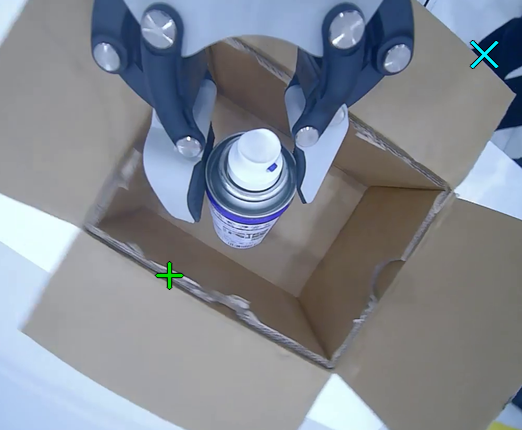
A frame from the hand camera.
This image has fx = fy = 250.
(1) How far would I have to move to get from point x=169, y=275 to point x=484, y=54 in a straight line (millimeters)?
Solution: roughly 1054 mm
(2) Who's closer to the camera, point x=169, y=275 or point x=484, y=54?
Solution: Point x=169, y=275 sits closer.
